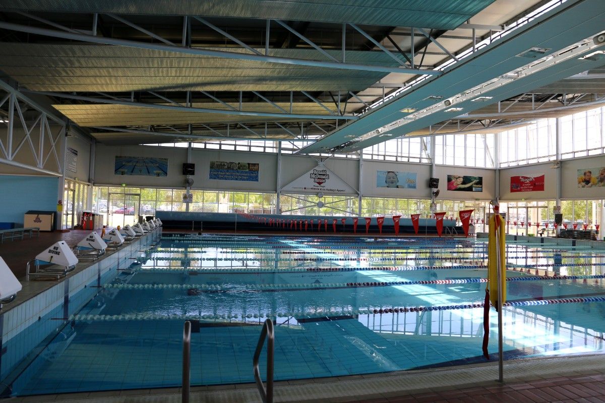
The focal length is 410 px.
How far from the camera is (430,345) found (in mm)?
4215

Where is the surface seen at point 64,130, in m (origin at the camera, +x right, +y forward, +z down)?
(-9.19, 15.83, -2.75)

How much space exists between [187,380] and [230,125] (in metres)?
18.5

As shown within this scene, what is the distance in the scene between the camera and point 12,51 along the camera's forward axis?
7988 millimetres

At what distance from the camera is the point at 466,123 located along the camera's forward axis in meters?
20.2

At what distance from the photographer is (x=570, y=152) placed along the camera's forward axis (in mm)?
21859

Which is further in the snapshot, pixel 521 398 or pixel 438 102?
pixel 438 102

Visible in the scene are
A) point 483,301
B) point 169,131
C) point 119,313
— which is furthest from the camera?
point 169,131

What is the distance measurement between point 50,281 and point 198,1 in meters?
4.58

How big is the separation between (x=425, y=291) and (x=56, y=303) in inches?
216

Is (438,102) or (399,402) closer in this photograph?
(399,402)

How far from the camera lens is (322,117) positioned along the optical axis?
41.6 ft

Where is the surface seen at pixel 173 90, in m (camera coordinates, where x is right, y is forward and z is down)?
(-3.56, 11.34, -3.07)

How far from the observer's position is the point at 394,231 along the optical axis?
70.6ft

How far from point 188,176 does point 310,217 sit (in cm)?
700

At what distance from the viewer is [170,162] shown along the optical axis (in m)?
22.0

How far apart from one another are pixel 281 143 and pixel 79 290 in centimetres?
1815

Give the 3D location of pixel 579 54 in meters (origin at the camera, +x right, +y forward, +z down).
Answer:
(5.24, 7.75, -2.78)

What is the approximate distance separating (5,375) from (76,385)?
2.40ft

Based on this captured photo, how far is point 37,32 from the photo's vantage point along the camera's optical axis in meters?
6.29

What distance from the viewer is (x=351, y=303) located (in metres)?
6.05

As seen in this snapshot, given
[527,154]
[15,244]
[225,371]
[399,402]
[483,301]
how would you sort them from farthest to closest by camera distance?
[527,154] > [15,244] > [483,301] > [225,371] > [399,402]

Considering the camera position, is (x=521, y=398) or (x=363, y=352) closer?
(x=521, y=398)
